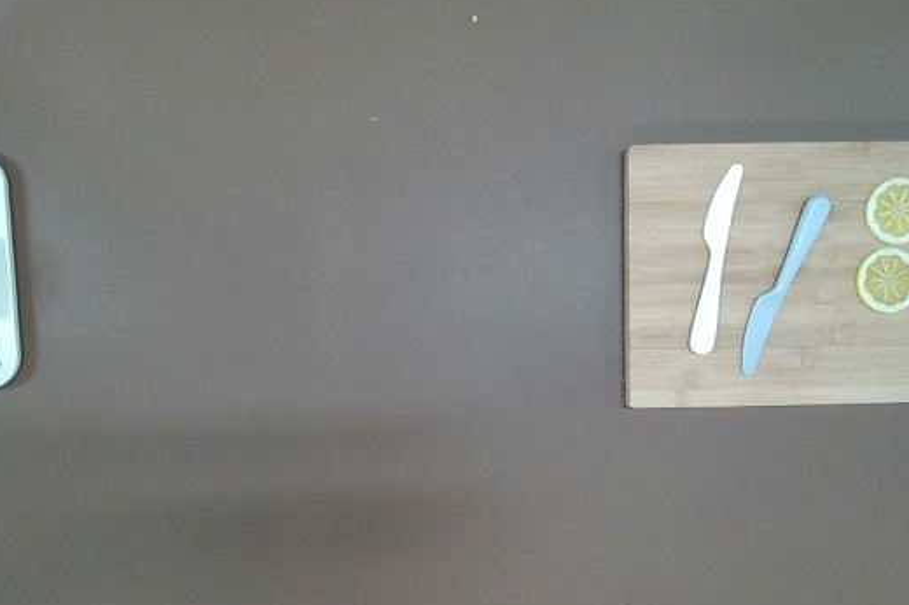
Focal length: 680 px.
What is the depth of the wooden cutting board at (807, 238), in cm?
62.0
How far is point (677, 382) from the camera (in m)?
0.62
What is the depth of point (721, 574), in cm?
65.2
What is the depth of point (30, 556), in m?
0.65
